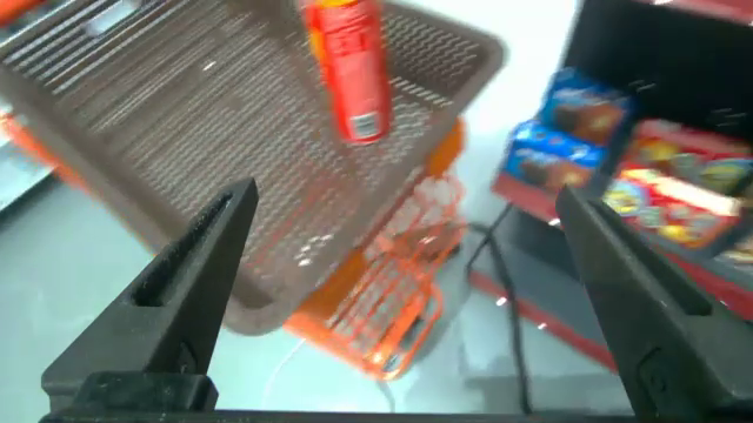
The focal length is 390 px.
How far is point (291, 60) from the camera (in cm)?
51.0
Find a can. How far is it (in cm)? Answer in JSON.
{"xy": [344, 21], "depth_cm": 29.9}
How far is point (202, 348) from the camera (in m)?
0.09
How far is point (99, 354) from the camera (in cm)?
6.9
